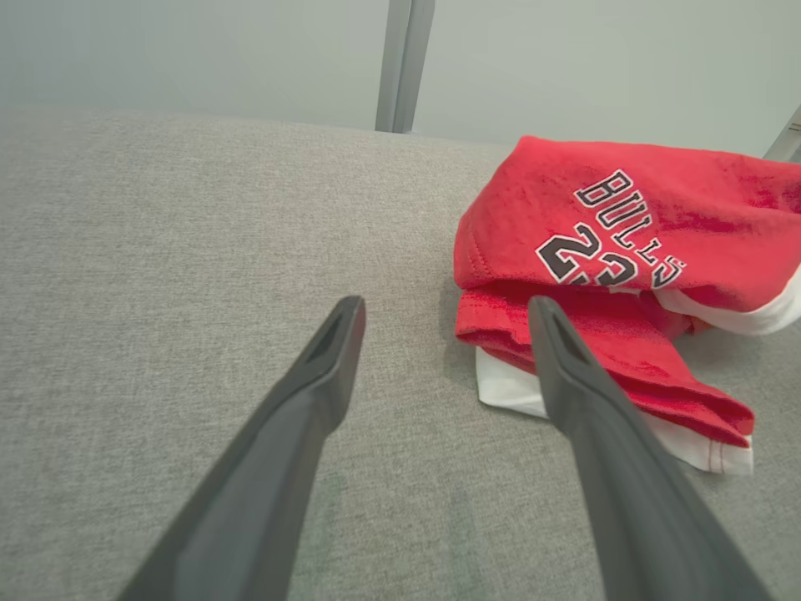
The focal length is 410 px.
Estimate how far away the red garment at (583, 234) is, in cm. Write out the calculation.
True span ~ 15.2 cm
Endpoints: (479, 196), (773, 305)
Span in the image = sqrt((773 - 479)**2 + (305 - 196)**2) = 314 px
Distance = focal length * true span / span in the image = 410 * 15.2 / 314 = 19.8 cm
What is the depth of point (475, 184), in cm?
32.9
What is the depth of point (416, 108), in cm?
72.3
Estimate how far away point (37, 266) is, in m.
0.178
